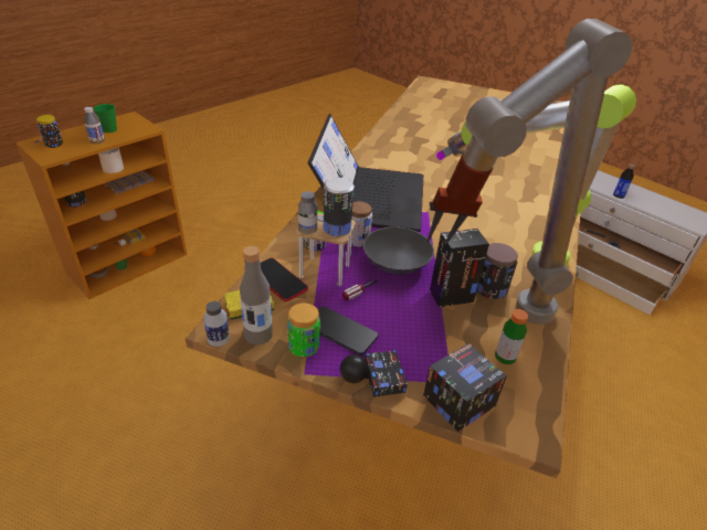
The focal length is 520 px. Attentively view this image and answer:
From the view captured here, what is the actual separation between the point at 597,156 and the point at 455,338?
1.701ft

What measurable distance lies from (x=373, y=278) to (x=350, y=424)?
0.95m

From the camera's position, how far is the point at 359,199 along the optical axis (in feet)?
5.14

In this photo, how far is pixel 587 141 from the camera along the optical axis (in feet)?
3.05

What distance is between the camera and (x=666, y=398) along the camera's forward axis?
7.319ft

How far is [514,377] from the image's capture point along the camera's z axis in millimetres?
1081

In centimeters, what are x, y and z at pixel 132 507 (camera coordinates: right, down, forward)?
(-74.6, 81.7, 175.3)

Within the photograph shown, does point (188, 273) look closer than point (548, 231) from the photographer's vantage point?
No

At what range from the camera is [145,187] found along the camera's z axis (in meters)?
2.52

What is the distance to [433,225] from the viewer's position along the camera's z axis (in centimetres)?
99.8

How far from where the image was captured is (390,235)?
139.7 cm

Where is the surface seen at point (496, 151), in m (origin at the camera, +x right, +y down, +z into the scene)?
(0.226, -0.178, 0.820)

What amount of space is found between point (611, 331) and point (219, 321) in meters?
2.13

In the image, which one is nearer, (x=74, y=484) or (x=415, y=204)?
(x=415, y=204)

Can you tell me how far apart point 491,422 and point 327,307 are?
1.444 feet

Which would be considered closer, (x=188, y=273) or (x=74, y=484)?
(x=74, y=484)

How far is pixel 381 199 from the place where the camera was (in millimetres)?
1575
